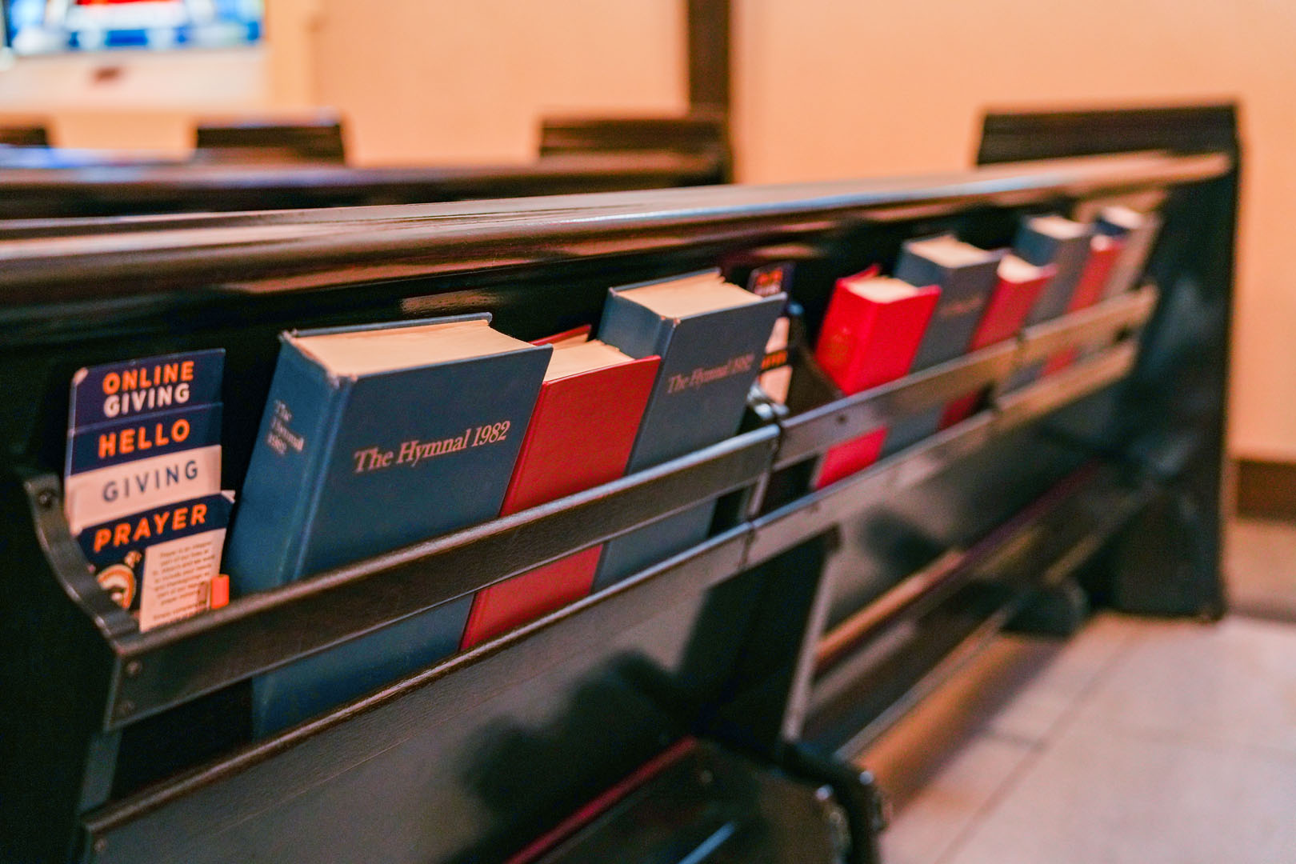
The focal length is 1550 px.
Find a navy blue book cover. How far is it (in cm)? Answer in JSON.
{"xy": [374, 490], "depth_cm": 78.9}
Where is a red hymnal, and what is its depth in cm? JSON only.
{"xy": [564, 468], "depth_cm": 91.5}
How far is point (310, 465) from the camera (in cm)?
75.9
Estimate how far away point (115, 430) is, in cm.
72.1
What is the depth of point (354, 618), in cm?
79.2
